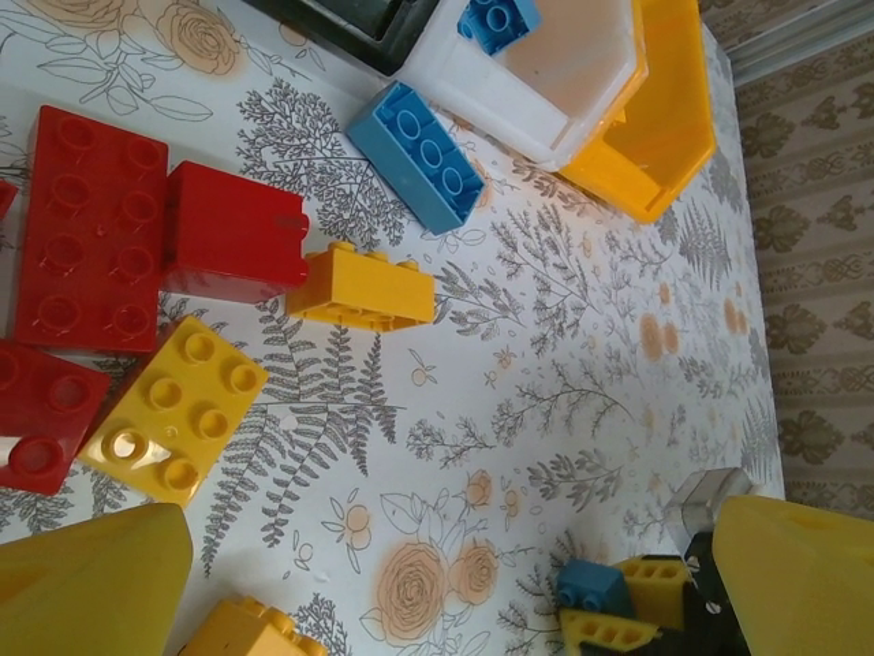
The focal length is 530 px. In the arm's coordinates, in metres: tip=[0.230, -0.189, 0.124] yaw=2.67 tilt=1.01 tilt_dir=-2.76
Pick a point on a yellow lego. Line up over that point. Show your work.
Yellow lego: at (171, 424)
Going straight down, the gripper lands at: (200, 497)
Gap right in the picture: about -0.018 m
Gap up in the picture: about 0.021 m
Picture right, in the arm's axes = (cos(yaw), sin(yaw)) = (cos(2.67), sin(2.67)) = (-0.891, 0.454)
Picture up, in the arm's axes = (-sin(yaw), cos(yaw)) = (-0.454, -0.891)
Move = gap right * picture right + gap up * picture up = -0.018 * (-0.891, 0.454) + 0.021 * (-0.454, -0.891) = (0.007, -0.027) m
New position = tip + move = (0.230, -0.189) + (0.007, -0.027) = (0.237, -0.216) m
Distance to move = sqrt(0.007^2 + (-0.027)^2) = 0.028 m
Lined up already (within 0.02 m)? 0.028 >= 0.02, so no
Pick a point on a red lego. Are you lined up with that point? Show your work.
Red lego: at (89, 280)
Going straight down, the gripper lands at: (200, 497)
Gap right in the picture: about -0.042 m
Gap up in the picture: about 0.057 m
Picture right, in the arm's axes = (cos(yaw), sin(yaw)) = (cos(2.67), sin(2.67)) = (-0.891, 0.454)
Picture up, in the arm's axes = (-sin(yaw), cos(yaw)) = (-0.454, -0.891)
Move = gap right * picture right + gap up * picture up = -0.042 * (-0.891, 0.454) + 0.057 * (-0.454, -0.891) = (0.012, -0.070) m
New position = tip + move = (0.230, -0.189) + (0.012, -0.070) = (0.242, -0.259) m
Distance to move = sqrt(0.012^2 + (-0.070)^2) = 0.071 m
Lined up (within 0.02 m)? 0.071 >= 0.02, so no
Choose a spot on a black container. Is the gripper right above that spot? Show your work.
Black container: at (377, 30)
Going straight down, the gripper lands at: (200, 497)
Gap right in the picture: about 0.035 m
Gap up in the picture: about 0.173 m
Picture right, in the arm's axes = (cos(yaw), sin(yaw)) = (cos(2.67), sin(2.67)) = (-0.891, 0.454)
Picture up, in the arm's axes = (-sin(yaw), cos(yaw)) = (-0.454, -0.891)
Move = gap right * picture right + gap up * picture up = 0.035 * (-0.891, 0.454) + 0.173 * (-0.454, -0.891) = (-0.110, -0.138) m
New position = tip + move = (0.230, -0.189) + (-0.110, -0.138) = (0.120, -0.327) m
Distance to move = sqrt((-0.110)^2 + (-0.138)^2) = 0.176 m
Lined up (within 0.02 m)? 0.176 >= 0.02, so no
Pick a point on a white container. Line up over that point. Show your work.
White container: at (566, 75)
Going straight down, the gripper lands at: (200, 497)
Gap right in the picture: about 0.162 m
Gap up in the picture: about 0.219 m
Picture right, in the arm's axes = (cos(yaw), sin(yaw)) = (cos(2.67), sin(2.67)) = (-0.891, 0.454)
Picture up, in the arm's axes = (-sin(yaw), cos(yaw)) = (-0.454, -0.891)
Move = gap right * picture right + gap up * picture up = 0.162 * (-0.891, 0.454) + 0.219 * (-0.454, -0.891) = (-0.244, -0.122) m
New position = tip + move = (0.230, -0.189) + (-0.244, -0.122) = (-0.014, -0.311) m
Distance to move = sqrt((-0.244)^2 + (-0.122)^2) = 0.273 m
Lined up already (within 0.02 m)? 0.273 >= 0.02, so no
